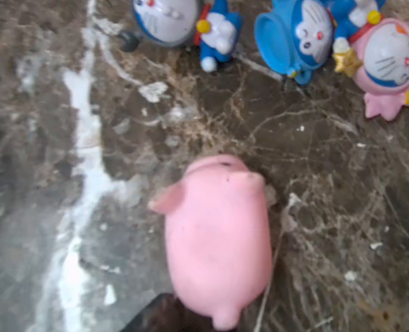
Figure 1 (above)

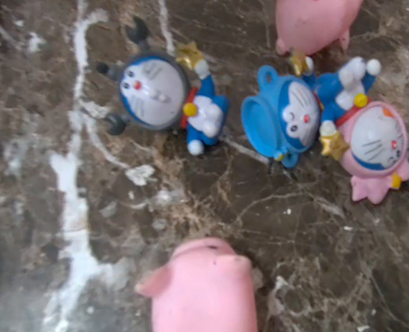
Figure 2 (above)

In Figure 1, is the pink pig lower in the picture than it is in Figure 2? no
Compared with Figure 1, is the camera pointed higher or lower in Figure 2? higher
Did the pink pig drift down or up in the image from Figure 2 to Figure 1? up
